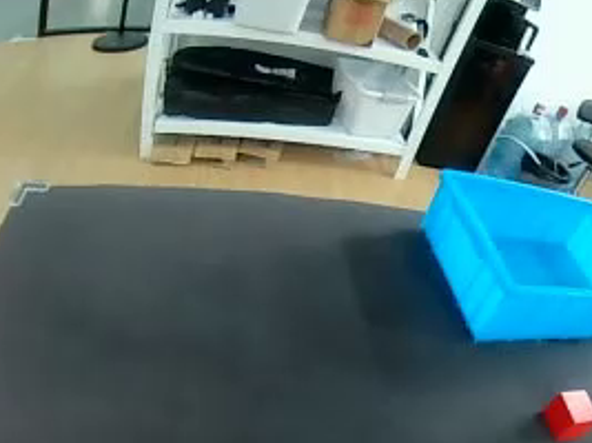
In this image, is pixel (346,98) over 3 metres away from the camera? no
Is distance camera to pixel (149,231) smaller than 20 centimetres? no
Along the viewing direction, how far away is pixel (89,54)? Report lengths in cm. Pixel (89,54) sits about 268.0 centimetres away.
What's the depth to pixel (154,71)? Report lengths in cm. Somewhere near 165.2 centimetres.
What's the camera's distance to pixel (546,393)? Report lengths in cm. Approximately 32.8 centimetres.
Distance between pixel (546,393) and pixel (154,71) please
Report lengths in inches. About 66.4 inches apart.
